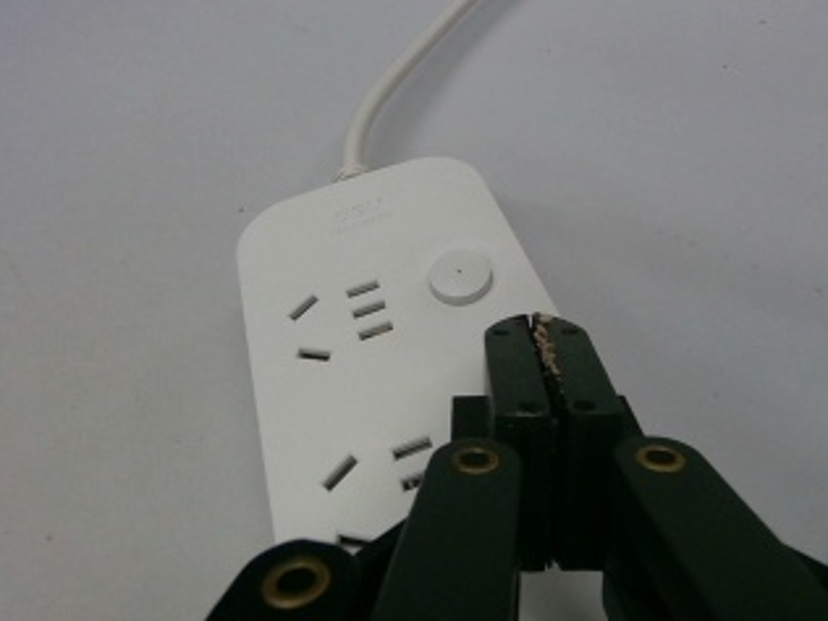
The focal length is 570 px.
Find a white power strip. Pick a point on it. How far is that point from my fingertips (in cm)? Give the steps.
Where the fingertips would meet: at (523, 339), depth ≈ 11.2 cm
White power strip: at (376, 373), depth ≈ 12.1 cm
Forward = object depth - fingertip depth = 12.1 - 11.2 = 0.9 cm
Right of the fingertips ≈ -3.1 cm
Down from the fingertips ≈ 0.8 cm
Straight-line distance = sqrt(forward^2 + right^2 + down^2) = sqrt(0.9^2 + (-3.1)^2 + 0.8^2) = 3.3 cm
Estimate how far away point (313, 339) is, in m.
0.127
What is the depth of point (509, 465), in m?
0.068
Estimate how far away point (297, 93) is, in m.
0.234
